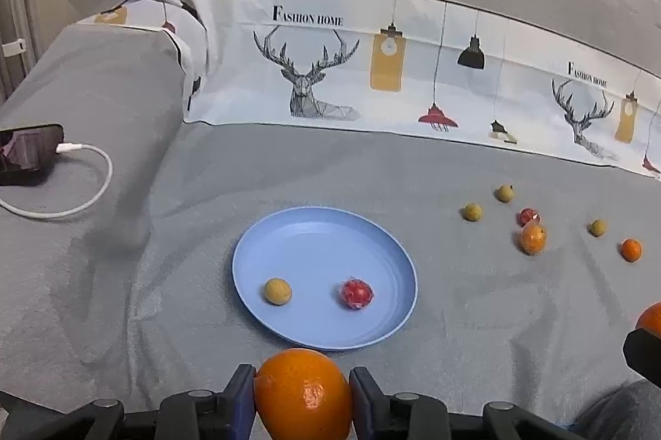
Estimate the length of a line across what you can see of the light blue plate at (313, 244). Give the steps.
Actual size ≈ 20.3 cm
Edges: (231, 261), (417, 296)
Apparent size = √((417 − 231)² + (296 − 261)²) = 189 px
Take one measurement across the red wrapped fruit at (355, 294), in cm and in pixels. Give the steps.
Actual size ≈ 3.6 cm
Edges: (340, 284), (369, 304)
Apparent size = √((369 − 340)² + (304 − 284)²) = 35 px
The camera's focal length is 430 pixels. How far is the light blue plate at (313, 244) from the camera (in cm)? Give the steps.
Depth = focal length × actual size ÷ apparent size = 430 × 20.3 ÷ 189 = 46.2 cm
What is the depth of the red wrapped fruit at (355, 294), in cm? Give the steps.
Depth = focal length × actual size ÷ apparent size = 430 × 3.6 ÷ 35 = 44.2 cm
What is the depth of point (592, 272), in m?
0.54
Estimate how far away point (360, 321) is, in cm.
44.4
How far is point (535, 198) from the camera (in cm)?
64.2
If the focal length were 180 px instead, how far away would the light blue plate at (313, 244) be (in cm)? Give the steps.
Depth = focal length × actual size ÷ apparent size = 180 × 20.3 ÷ 189 = 19.3 cm
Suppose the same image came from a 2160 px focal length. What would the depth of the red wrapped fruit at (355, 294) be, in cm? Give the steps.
Depth = focal length × actual size ÷ apparent size = 2160 × 3.6 ÷ 35 = 222.2 cm
